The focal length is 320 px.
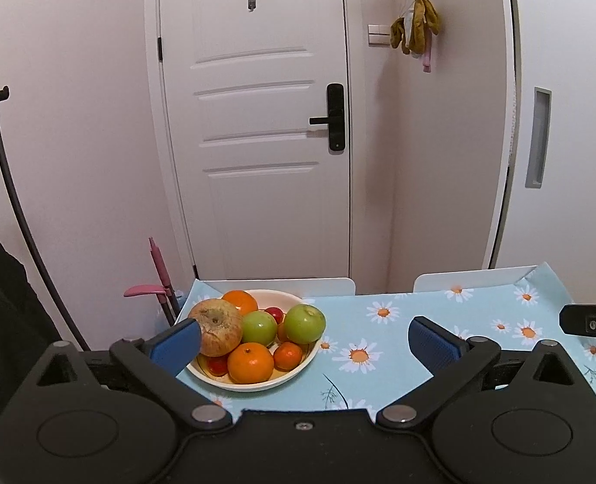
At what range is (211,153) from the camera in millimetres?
1304

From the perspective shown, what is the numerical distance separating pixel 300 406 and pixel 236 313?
0.453 feet

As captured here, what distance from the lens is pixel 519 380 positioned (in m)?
0.064

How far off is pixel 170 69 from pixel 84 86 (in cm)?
47.9

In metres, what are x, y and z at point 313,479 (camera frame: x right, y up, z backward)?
(0.002, -0.040, -0.043)

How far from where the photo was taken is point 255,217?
142.8 cm

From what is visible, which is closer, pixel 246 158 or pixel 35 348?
pixel 35 348

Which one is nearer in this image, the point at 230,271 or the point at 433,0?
the point at 433,0

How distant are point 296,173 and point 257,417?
51.62 inches

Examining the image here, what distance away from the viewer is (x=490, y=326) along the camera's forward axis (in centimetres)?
43.7

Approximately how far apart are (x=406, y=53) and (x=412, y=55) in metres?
0.042

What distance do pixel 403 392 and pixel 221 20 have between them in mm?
1353

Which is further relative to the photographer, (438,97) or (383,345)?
(438,97)

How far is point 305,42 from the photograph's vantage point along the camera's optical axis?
108.6cm

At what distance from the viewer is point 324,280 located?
20.94 inches

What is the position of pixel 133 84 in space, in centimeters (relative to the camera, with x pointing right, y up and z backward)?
(-63.9, 61.1, -102.7)

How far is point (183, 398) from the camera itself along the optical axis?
0.065 m

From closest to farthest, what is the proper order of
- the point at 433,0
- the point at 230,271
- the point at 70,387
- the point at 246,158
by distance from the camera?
1. the point at 70,387
2. the point at 433,0
3. the point at 246,158
4. the point at 230,271

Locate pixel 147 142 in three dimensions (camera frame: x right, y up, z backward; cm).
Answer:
(-62.3, 41.5, -119.2)

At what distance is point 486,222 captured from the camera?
1.865 feet

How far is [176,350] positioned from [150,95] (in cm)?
137.4

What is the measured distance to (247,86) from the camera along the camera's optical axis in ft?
3.853

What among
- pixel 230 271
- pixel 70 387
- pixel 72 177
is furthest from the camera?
pixel 230 271
